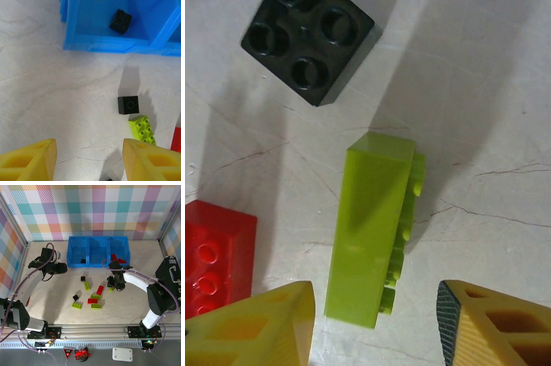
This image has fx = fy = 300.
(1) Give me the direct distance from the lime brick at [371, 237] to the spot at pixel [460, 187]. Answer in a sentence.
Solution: The real-world distance between the lime brick at [371, 237] and the spot at pixel [460, 187] is approximately 4.4 cm.
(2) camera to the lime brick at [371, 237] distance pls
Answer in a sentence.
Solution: Along the camera's viewing axis, the lime brick at [371, 237] is 9.4 cm out.
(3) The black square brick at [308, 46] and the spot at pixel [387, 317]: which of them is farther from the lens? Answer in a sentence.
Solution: Between the black square brick at [308, 46] and the spot at pixel [387, 317], the one lying at greater depth is the spot at pixel [387, 317].
